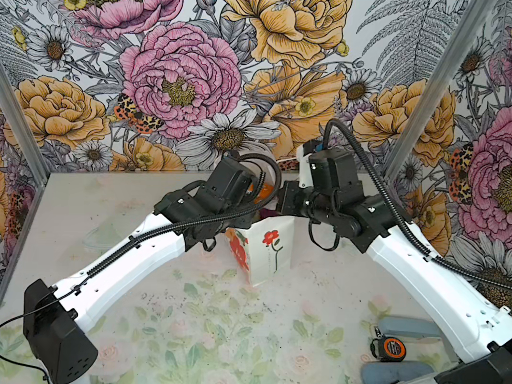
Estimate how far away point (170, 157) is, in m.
1.215
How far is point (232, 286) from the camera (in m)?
0.970
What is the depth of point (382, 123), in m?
1.138
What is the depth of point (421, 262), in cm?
47.8
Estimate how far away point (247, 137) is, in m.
1.161
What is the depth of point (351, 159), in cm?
55.9
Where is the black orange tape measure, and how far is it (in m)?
(389, 349), 0.834 m
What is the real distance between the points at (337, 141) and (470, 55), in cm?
39.4
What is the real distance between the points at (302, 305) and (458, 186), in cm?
52.0
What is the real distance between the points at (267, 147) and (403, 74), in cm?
42.6
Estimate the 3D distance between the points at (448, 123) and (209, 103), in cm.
66.0
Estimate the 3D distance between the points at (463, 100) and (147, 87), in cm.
83.6
